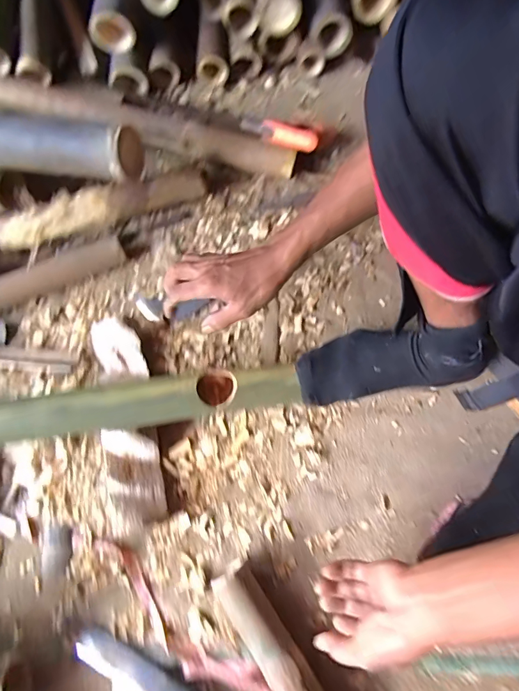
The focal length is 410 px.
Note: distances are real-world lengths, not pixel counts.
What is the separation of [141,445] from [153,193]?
41.2 centimetres

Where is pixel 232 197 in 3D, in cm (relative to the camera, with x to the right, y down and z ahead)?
(-4.7, -26.2, 72.7)

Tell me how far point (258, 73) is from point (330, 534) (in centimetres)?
82.5

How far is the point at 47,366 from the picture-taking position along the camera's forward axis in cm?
61.6

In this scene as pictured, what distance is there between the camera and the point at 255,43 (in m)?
0.76

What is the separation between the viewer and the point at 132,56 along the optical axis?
79.3 centimetres

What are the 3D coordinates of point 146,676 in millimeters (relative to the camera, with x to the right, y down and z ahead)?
(-133, 390, 485)

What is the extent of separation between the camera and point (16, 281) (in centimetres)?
66.2

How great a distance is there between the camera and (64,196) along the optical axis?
667 millimetres

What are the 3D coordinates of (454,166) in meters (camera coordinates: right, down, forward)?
(0.101, -0.093, 0.214)

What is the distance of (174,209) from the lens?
2.382ft

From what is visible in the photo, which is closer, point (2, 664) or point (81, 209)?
point (2, 664)

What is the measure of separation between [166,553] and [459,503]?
0.39 meters

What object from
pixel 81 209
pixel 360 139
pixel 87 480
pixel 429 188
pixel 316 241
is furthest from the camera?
pixel 360 139

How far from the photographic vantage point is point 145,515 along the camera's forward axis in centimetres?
52.2

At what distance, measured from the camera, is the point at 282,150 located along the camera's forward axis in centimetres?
70.2

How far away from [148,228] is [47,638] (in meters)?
0.62

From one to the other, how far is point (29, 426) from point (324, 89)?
77.6cm

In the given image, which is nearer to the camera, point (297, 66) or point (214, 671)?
point (214, 671)

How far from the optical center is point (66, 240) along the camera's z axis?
27.42 inches

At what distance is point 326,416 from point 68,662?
44.5cm

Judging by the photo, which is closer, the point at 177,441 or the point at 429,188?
the point at 429,188

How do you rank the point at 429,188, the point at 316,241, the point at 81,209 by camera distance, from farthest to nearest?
the point at 81,209, the point at 316,241, the point at 429,188
